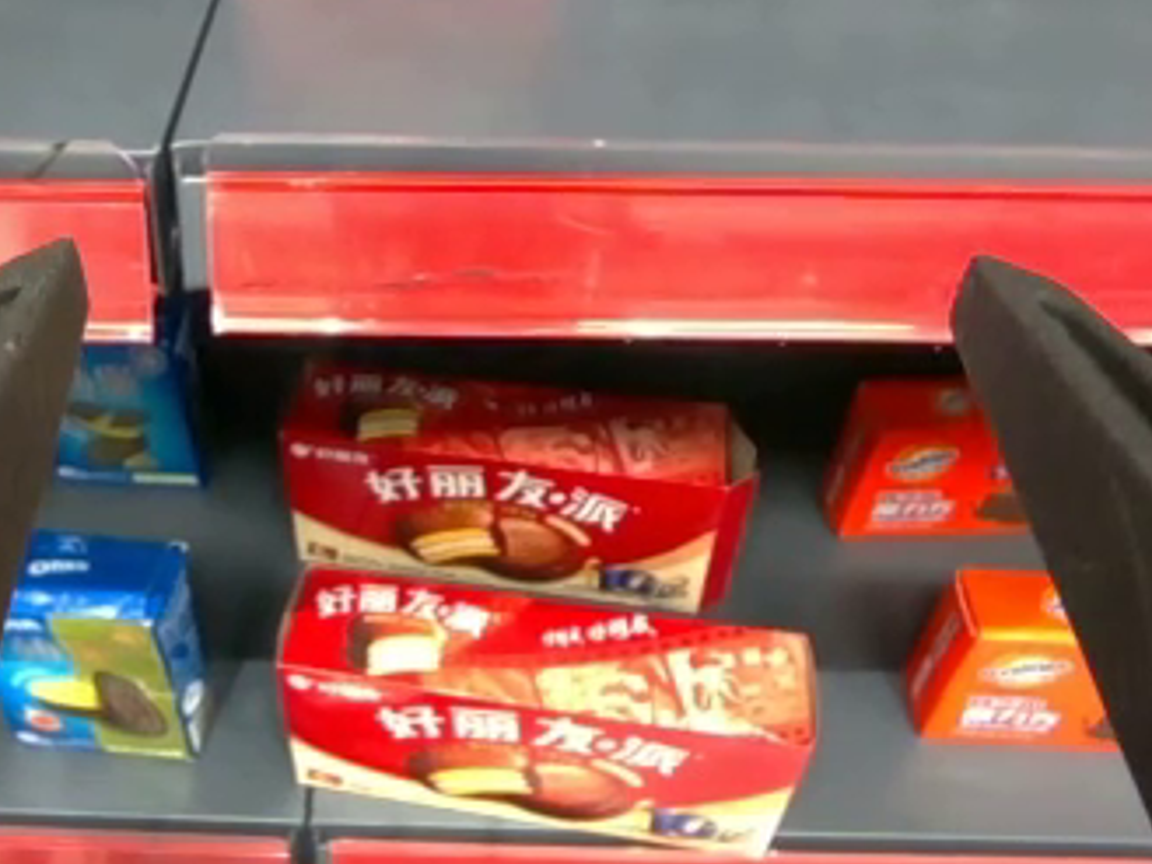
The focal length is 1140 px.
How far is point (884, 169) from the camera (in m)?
0.28
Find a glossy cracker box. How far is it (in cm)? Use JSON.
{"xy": [477, 701], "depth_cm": 49.5}
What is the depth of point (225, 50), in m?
0.31
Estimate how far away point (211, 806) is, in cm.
56.4
